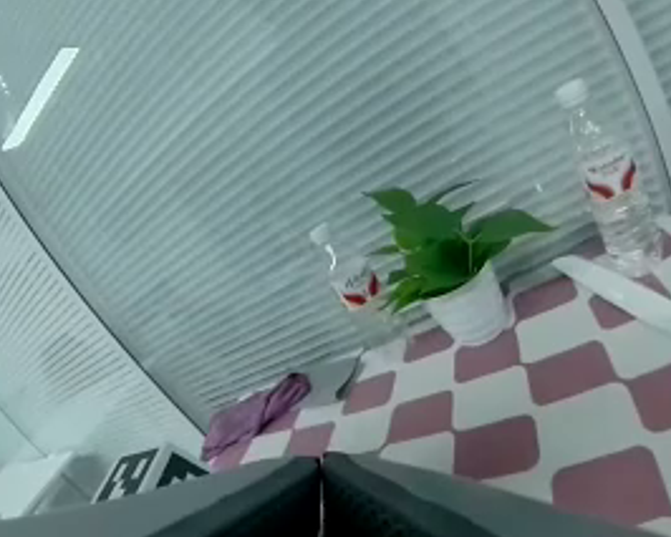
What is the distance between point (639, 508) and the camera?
20.3cm

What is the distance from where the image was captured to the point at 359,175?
0.55m

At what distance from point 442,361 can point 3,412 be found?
180.5 cm

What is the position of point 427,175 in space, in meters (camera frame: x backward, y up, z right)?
(-0.529, 0.134, 0.132)

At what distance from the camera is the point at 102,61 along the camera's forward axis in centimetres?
55.4

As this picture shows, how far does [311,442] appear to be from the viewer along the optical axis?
0.51 metres

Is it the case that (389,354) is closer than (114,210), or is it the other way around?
(389,354)

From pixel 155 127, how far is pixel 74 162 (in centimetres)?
22.5

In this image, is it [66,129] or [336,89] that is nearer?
[336,89]

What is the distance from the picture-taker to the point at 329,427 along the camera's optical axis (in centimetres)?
52.4

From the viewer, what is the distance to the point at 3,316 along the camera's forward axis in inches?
37.20

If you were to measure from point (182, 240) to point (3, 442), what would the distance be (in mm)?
1811

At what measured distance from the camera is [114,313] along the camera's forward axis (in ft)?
2.63

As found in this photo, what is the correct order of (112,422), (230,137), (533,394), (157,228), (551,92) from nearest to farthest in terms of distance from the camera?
(533,394), (551,92), (230,137), (157,228), (112,422)

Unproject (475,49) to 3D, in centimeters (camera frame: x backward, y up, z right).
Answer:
(-44.2, 28.7, 18.4)

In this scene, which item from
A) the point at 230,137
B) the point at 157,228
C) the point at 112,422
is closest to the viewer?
the point at 230,137

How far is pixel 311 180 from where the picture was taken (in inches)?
22.53

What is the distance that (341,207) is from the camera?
1.903ft

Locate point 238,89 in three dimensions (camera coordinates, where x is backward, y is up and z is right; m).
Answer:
(-0.533, 0.271, -0.146)

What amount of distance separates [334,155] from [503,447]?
1.424 feet

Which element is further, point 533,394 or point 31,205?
point 31,205

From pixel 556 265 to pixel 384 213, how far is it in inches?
10.28

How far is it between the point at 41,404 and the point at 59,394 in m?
0.18
